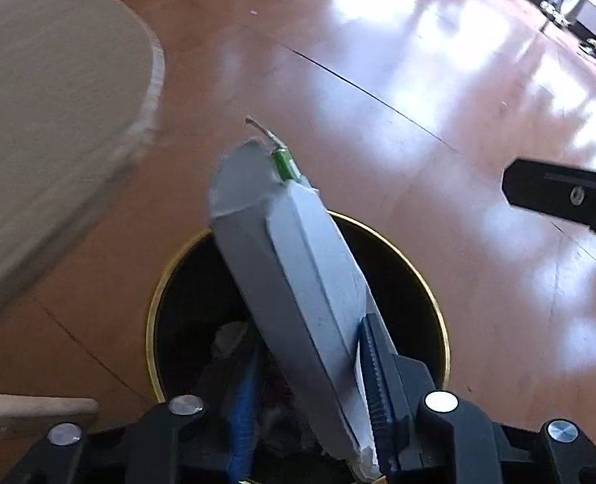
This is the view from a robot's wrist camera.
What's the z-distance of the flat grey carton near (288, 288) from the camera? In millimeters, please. about 96 millimeters
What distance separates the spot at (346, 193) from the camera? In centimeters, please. about 74.1 centimeters
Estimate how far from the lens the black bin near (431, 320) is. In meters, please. about 0.347 meters
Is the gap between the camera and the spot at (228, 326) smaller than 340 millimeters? no
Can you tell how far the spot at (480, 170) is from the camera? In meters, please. about 0.898 meters
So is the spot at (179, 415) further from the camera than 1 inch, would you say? yes
